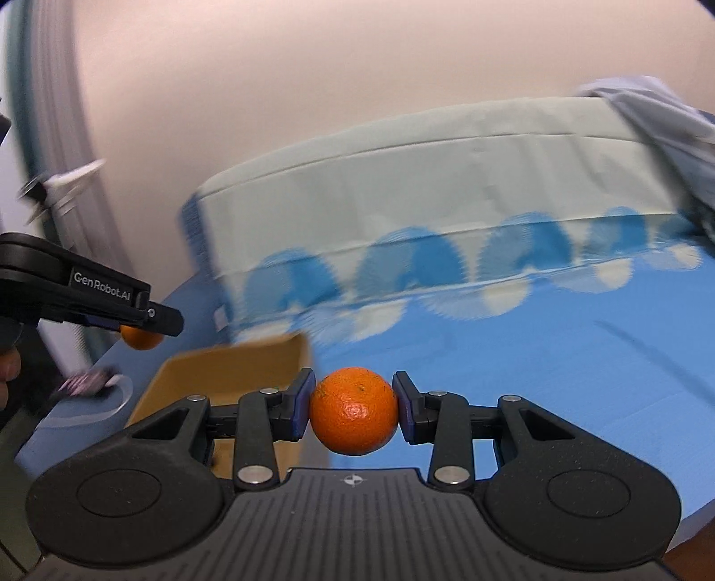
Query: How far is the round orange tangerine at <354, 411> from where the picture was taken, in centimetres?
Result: About 11.0 centimetres
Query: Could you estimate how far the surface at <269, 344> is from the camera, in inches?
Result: About 20.9 inches
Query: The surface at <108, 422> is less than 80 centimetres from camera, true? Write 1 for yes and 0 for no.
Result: 1
